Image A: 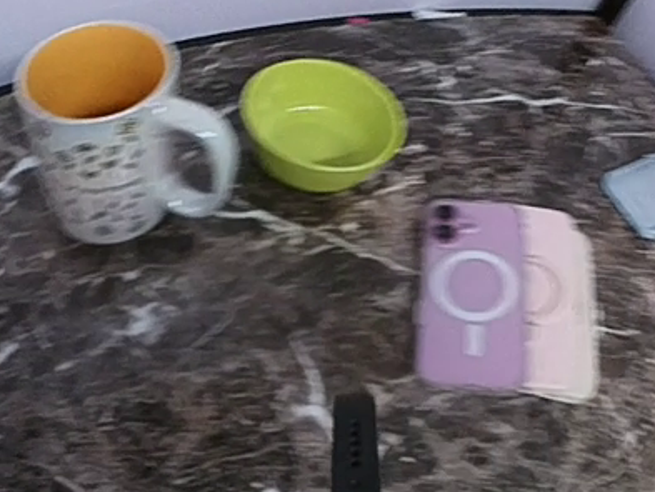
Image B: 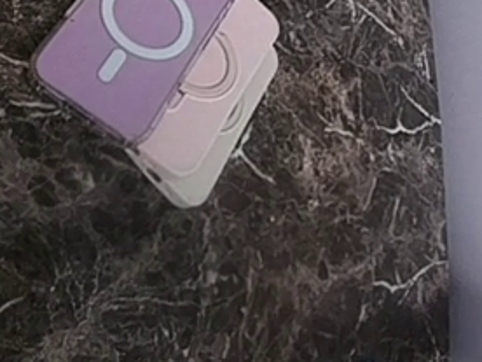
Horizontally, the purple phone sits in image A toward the right.
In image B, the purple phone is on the left.
